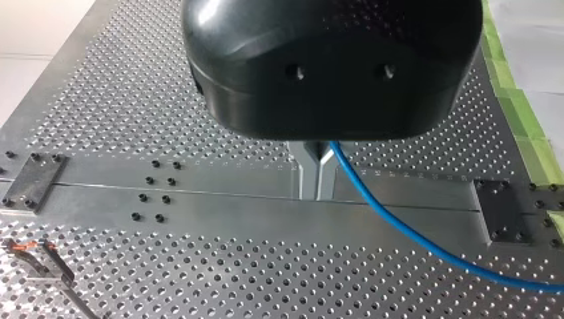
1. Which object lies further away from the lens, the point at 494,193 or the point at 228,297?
The point at 494,193
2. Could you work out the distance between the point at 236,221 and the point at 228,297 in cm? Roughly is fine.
Approx. 10 centimeters
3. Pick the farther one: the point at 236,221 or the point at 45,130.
The point at 45,130
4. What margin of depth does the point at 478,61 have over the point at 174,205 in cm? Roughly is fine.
Approx. 22 centimeters
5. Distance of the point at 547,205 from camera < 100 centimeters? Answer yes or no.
Yes
